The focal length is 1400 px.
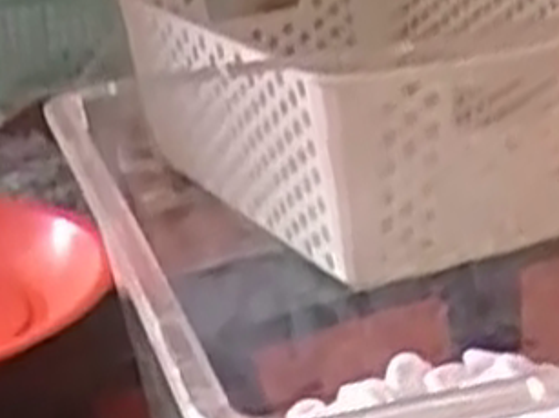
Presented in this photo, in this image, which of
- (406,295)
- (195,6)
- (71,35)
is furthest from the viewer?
(71,35)

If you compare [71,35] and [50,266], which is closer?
[50,266]

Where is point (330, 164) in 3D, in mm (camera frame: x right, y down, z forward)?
(25, -21, 679)

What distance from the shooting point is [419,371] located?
0.585 metres

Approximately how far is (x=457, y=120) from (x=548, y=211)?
9.3 centimetres

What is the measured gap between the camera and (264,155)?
747 millimetres

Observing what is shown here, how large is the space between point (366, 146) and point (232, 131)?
10.5 cm

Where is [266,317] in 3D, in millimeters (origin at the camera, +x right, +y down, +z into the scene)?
(-6, 53, 680)

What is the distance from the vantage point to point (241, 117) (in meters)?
0.723

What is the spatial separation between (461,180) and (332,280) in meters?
0.081

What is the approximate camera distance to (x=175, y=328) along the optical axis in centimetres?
44.2

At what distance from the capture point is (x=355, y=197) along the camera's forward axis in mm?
669

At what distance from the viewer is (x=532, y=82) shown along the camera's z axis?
67.9 centimetres

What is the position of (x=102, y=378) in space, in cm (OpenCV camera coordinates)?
(-8.9, 8.6, 71.0)

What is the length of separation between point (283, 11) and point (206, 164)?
0.572 feet

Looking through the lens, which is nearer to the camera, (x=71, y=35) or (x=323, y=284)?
(x=323, y=284)

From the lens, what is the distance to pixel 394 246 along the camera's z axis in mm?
689

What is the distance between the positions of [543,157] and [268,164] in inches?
5.74

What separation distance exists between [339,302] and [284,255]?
0.056 meters

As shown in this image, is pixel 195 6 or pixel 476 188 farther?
pixel 195 6

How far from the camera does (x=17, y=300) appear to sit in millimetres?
675

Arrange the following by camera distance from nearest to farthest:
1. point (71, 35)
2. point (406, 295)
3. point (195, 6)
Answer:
1. point (406, 295)
2. point (195, 6)
3. point (71, 35)

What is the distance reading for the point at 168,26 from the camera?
0.778 m
